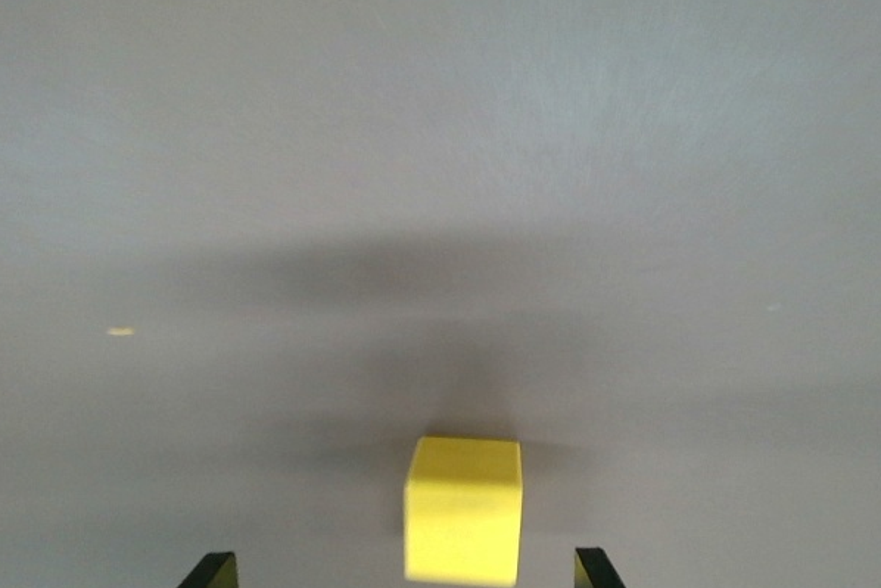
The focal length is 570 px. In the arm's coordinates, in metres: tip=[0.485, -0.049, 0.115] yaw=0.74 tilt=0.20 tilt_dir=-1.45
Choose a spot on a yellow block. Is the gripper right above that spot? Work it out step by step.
Yellow block: pixel (464, 481)
Where the gripper would land: (447, 406)
Error right in the picture: about 0.011 m
Error up in the picture: about -0.016 m
Picture right, in the arm's axes = (cos(yaw), sin(yaw)) = (cos(0.74), sin(0.74)) = (0.738, 0.674)
Picture up, in the arm's axes = (-sin(yaw), cos(yaw)) = (-0.674, 0.738)
Move = error right * picture right + error up * picture up = 0.011 * (0.738, 0.674) + (-0.016) * (-0.674, 0.738) = (0.019, -0.004) m
Goal = tip + move = (0.485, -0.049) + (0.019, -0.004) = (0.504, -0.053) m
Distance to move = sqrt(0.019^2 + (-0.004)^2) = 0.019 m
Lined up (within 0.02 m)? 0.019 < 0.02, so yes
